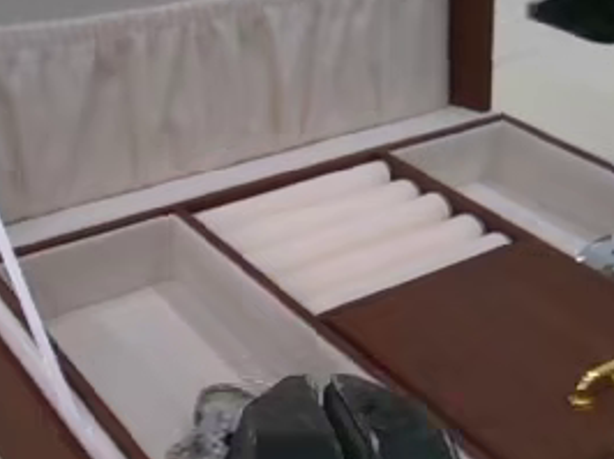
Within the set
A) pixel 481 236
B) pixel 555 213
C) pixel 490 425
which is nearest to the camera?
pixel 490 425

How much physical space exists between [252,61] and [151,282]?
3.62 inches

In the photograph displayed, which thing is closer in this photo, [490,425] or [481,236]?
[490,425]

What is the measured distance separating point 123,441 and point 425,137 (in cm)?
19.3

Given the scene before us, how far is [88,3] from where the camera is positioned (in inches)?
11.19

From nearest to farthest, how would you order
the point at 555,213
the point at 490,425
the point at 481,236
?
1. the point at 490,425
2. the point at 481,236
3. the point at 555,213

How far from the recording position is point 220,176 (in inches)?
12.79

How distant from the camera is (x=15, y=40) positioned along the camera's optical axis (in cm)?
27.3

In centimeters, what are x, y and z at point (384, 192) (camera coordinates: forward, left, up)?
(31.2, -2.6, 1.2)

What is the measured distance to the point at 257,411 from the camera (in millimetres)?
83

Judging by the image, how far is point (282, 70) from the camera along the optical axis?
334 mm

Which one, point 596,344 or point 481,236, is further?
point 481,236

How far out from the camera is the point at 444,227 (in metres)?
0.299

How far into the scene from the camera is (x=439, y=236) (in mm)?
295

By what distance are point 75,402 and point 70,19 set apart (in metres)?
0.133

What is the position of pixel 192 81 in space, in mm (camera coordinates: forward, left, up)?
(314, 39, 50)

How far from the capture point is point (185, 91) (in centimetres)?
31.3

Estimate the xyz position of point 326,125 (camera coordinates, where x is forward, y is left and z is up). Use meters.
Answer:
(0.354, -0.007, 0.039)

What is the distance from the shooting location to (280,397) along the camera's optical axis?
0.289 feet

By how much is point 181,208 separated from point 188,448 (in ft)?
0.300

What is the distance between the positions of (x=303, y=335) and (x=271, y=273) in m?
0.034

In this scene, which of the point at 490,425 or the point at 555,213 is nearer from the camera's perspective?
the point at 490,425

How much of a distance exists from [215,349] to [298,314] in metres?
0.031
